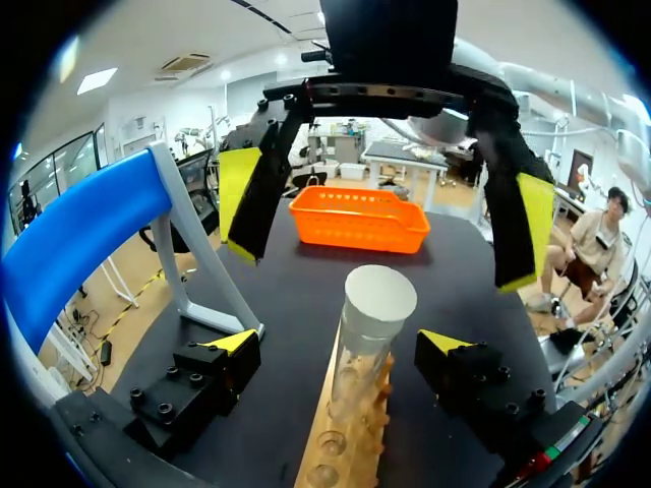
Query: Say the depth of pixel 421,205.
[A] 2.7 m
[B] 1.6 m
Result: [A]
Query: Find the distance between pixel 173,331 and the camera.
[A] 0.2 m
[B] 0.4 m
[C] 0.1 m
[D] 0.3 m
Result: [D]
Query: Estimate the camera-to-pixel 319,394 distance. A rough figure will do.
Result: 0.2 m
